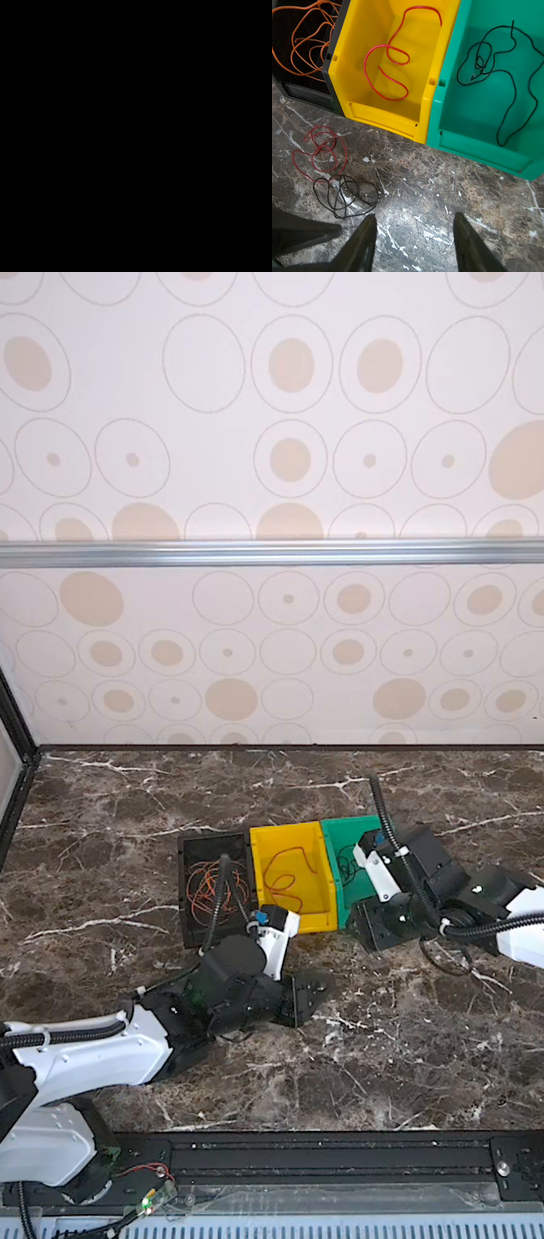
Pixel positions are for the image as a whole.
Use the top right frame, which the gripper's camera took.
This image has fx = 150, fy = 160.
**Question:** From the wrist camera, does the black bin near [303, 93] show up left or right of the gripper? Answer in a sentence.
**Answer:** To center on the black bin near [303, 93], the arm must translate left.

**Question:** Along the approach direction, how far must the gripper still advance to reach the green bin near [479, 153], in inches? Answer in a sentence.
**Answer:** In the gripper's forward direction, the gap from the tips to the green bin near [479, 153] measures 3.1 inches.

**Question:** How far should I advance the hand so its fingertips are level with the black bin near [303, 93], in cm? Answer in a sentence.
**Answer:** Along the tool axis, the black bin near [303, 93] sits beyond the tool tip by 16.8 centimeters.

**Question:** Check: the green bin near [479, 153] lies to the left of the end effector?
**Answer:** No.

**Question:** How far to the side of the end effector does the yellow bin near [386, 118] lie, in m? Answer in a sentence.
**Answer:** Seen from the wrist camera, the yellow bin near [386, 118] is offset from the fingertips by 0.034 meters to the left.

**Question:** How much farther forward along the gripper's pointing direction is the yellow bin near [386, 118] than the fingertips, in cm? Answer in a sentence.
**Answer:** For the fingertips to be even with the yellow bin near [386, 118], the arm must advance 11.8 centimeters.

